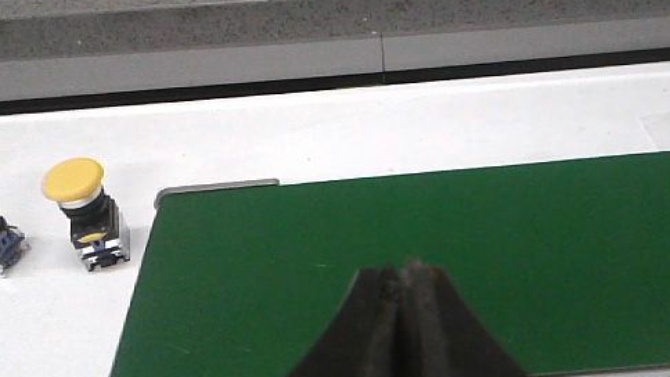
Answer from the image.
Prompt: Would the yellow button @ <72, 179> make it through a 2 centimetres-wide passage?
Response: Nope

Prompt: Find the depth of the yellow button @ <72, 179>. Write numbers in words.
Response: Forty-four centimetres

